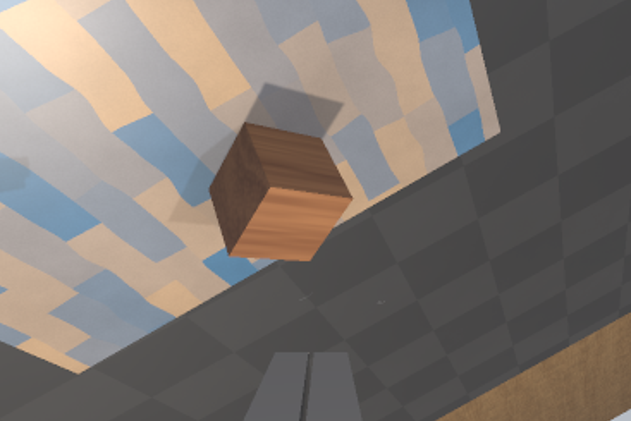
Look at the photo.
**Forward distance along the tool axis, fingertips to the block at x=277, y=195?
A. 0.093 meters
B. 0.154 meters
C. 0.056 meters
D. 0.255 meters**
A. 0.093 meters

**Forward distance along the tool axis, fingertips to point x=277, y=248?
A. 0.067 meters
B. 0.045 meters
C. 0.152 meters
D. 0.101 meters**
D. 0.101 meters

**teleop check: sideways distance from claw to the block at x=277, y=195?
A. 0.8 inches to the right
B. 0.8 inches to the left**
B. 0.8 inches to the left

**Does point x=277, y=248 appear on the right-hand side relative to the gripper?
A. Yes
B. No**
B. No

